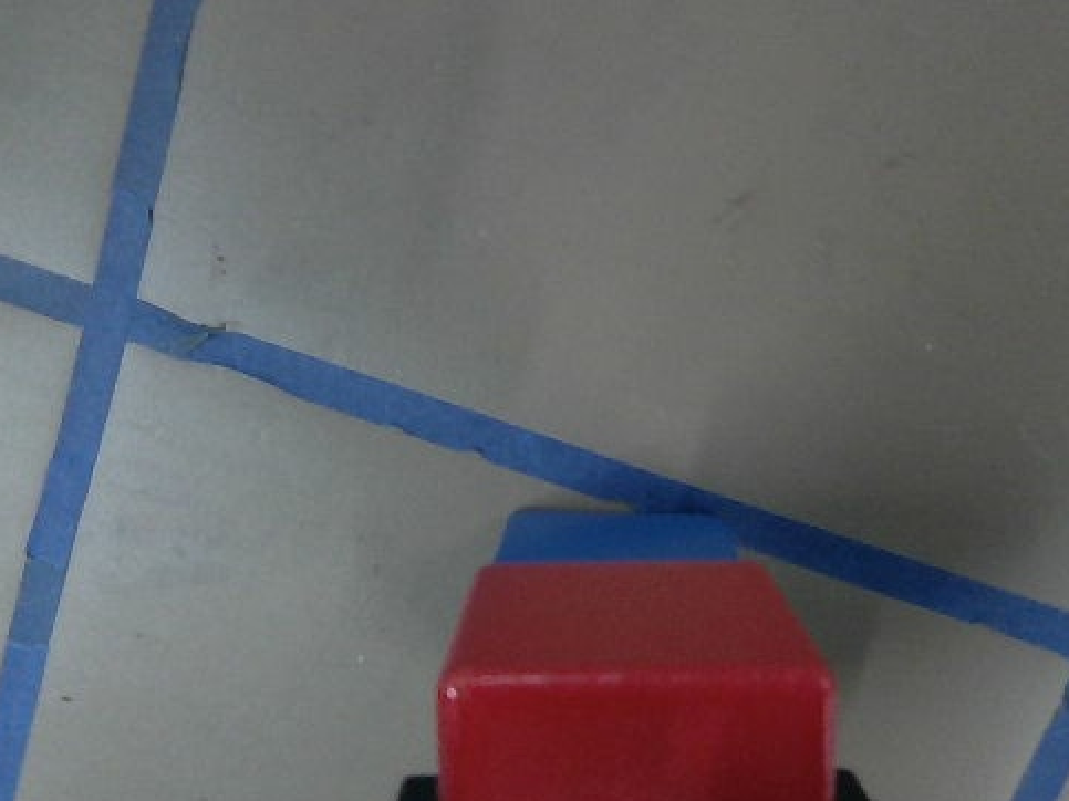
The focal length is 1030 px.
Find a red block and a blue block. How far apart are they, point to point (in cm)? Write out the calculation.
Red block: at (634, 793), depth: about 13.0 cm
Blue block: at (611, 532), depth: about 21.6 cm
Offset in the image plane: about 2.7 cm
Depth offset = 21.6 - 13.0 = 8.6 cm
Straight-line distance = sqrt(offset in the image plane^2 + depth offset^2) = sqrt(2.7^2 + 8.6^2) = 9.0 cm
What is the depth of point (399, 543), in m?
0.235
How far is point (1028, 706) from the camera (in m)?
0.236
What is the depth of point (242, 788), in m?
0.251
